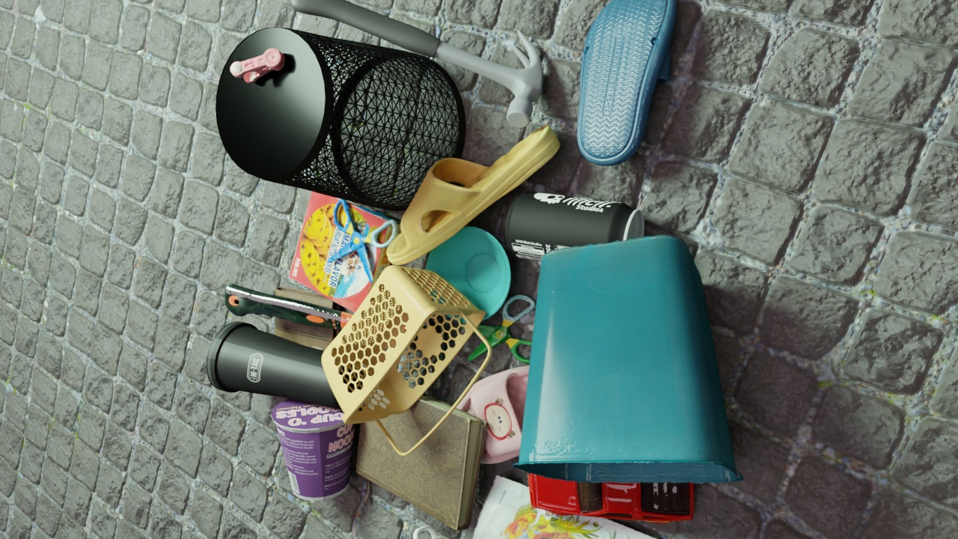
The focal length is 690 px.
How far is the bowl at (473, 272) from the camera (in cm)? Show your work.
Edges: (432, 250), (501, 308)
Real span ≈ 11.6 cm
Apparent span = √((501 - 432)² + (308 - 250)²) = 90 px
Depth = focal length × real span / apparent span = 690 × 11.6 / 90 = 88.9 cm
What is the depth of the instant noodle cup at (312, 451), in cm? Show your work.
Edges: (312, 405), (312, 501)
Real span ≈ 13.9 cm
Apparent span = 501 - 405 = 96 px
Depth = focal length × real span / apparent span = 690 × 13.9 / 96 = 99.9 cm
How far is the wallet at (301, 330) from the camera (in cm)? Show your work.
Edges: (274, 331), (336, 331)
Real span ≈ 9.5 cm
Apparent span = 336 - 274 = 62 px
Depth = focal length × real span / apparent span = 690 × 9.5 / 62 = 105.7 cm
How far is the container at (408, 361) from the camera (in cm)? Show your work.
Edges: (450, 283), (347, 423)
Real span ≈ 20.9 cm
Apparent span = √((450 - 347)² + (423 - 283)²) = 174 px
Depth = focal length × real span / apparent span = 690 × 20.9 / 174 = 82.9 cm
